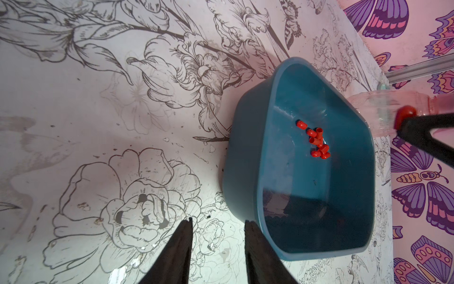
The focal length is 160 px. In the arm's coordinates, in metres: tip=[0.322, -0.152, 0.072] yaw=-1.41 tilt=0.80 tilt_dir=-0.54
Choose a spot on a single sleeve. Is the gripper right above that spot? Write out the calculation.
Single sleeve: at (405, 114)
Where the gripper would land: (181, 204)
Offset right in the image ≈ 0.344 m
Offset up in the image ≈ 0.106 m
Image right, in the arm's axes = (cos(yaw), sin(yaw)) = (cos(-1.41), sin(-1.41)) = (0.160, -0.987)
Image up, in the arm's axes = (-sin(yaw), cos(yaw)) = (0.987, 0.160)
Move = offset right × image right + offset up × image up = 0.344 × (0.160, -0.987) + 0.106 × (0.987, 0.160) = (0.160, -0.323) m
Target = tip + move = (0.322, -0.152) + (0.160, -0.323) = (0.482, -0.475) m
Length of the move = √(0.160² + (-0.323)²) = 0.360 m
Lined up (within 0.02 m)? 0.360 ≥ 0.02, so no
